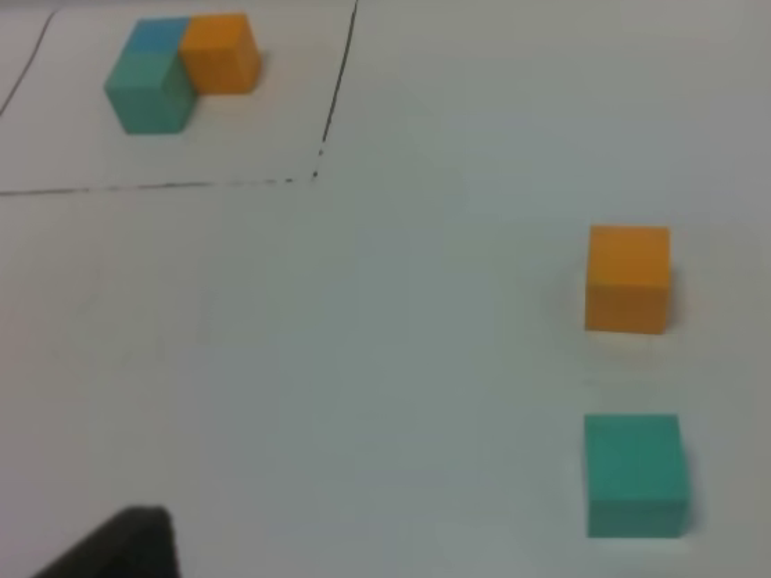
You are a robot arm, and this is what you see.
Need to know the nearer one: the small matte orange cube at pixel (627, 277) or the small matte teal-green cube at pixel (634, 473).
the small matte teal-green cube
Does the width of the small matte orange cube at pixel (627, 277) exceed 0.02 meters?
yes
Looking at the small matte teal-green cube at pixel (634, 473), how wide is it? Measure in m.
0.041 meters
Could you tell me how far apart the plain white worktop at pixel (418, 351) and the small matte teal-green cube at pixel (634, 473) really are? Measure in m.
0.137 meters
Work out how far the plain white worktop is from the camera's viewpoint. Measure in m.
0.439 meters
